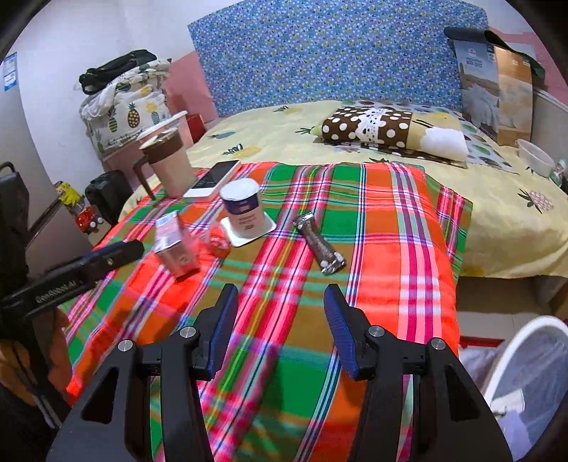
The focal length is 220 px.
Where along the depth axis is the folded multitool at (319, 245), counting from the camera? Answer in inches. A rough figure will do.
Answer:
9
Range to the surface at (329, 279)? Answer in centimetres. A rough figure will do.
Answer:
21
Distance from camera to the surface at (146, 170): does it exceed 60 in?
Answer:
Nope.
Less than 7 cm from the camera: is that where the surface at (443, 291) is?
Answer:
Nope.
